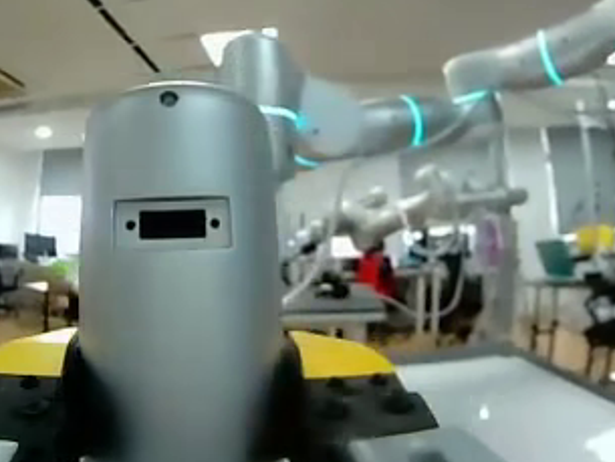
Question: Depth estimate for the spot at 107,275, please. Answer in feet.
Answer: 0.3

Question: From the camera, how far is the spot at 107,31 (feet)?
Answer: 8.9

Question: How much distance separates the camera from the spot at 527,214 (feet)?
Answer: 15.8

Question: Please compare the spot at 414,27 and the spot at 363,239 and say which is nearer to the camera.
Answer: spot at 363,239

